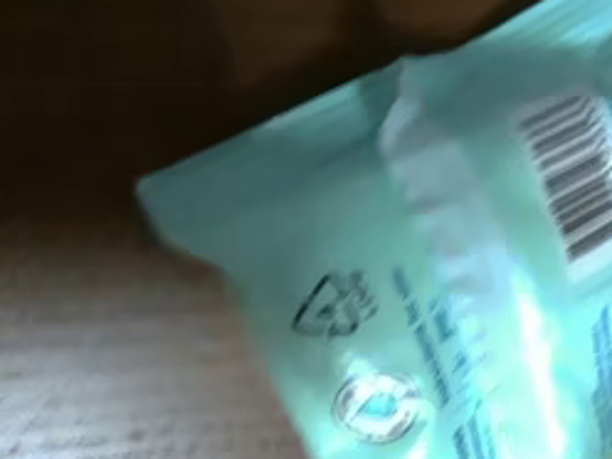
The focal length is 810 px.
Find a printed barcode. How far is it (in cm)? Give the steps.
Location: (563, 132)
Edges: (557, 100), (602, 254)
Size in pixels = sqrt((602 - 557)**2 + (254 - 100)**2) = 160 px
Actual size ~ 2.5 cm
Distance from the camera = focal length * actual size / size in pixels = 810 * 2.5 / 160 = 12.7 cm
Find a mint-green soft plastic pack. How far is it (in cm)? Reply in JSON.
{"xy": [433, 220], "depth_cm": 11.6}
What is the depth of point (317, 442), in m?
0.126
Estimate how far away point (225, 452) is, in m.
0.142
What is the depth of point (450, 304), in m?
0.120
